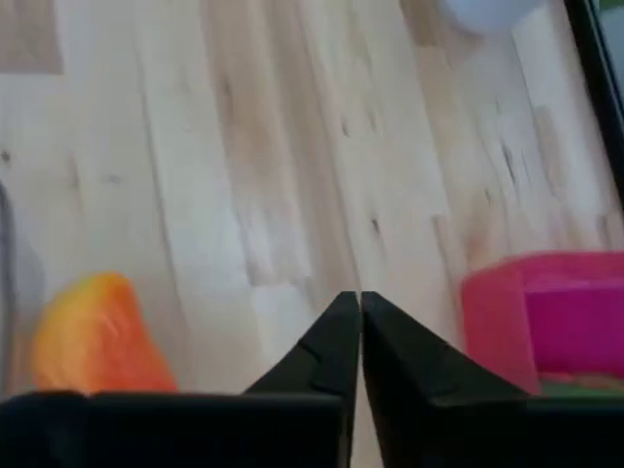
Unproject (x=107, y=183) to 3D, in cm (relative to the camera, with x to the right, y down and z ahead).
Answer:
(-12.1, -3.0, 25.1)

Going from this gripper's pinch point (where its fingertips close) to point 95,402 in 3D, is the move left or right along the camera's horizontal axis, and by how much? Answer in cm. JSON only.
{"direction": "left", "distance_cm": 3.1}

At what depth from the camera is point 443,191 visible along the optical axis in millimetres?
348

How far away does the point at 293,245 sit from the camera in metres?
0.288

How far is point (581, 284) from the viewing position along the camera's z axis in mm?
275

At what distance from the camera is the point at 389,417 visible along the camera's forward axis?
78 millimetres

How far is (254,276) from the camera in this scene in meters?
0.275

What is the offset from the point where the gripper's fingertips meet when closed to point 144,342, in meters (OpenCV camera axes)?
(-0.094, 0.034, 0.099)

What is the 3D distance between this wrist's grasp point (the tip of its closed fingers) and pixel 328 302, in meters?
0.184

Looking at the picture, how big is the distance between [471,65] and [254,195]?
248mm

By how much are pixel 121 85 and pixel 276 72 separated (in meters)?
0.105

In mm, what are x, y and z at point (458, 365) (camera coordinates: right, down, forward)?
(23, 21, 65)

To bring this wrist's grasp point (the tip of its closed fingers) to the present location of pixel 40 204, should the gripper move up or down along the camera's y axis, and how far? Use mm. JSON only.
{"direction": "up", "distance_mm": 35}

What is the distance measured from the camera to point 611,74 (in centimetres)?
44.2

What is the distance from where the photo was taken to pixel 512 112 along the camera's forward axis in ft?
1.300

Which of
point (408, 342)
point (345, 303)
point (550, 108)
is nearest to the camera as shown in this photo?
point (408, 342)

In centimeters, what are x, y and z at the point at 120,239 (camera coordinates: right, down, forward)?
(-11.2, 0.3, 24.8)

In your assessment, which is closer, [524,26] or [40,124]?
[40,124]

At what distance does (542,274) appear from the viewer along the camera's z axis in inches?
12.01

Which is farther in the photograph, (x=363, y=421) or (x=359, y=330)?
(x=363, y=421)

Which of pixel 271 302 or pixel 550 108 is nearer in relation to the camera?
pixel 271 302

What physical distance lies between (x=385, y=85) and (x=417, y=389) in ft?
1.052

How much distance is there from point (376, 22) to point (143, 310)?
0.288m

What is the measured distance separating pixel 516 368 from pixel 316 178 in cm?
18.7

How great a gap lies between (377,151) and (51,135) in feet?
0.717

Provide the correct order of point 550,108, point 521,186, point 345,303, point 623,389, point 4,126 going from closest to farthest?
1. point 345,303
2. point 4,126
3. point 623,389
4. point 521,186
5. point 550,108

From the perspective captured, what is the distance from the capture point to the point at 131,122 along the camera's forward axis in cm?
26.3
